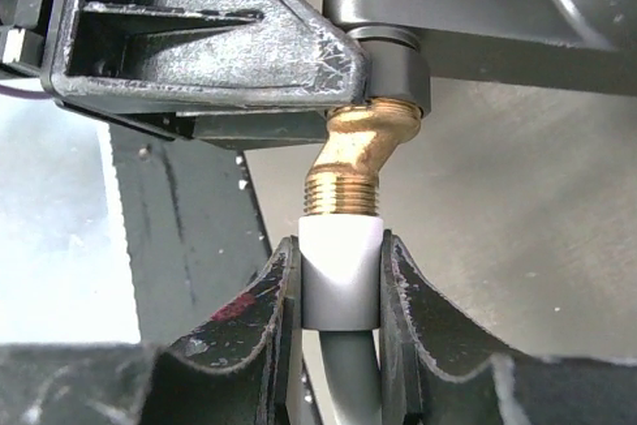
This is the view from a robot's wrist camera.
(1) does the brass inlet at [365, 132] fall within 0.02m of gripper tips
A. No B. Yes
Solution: A. No
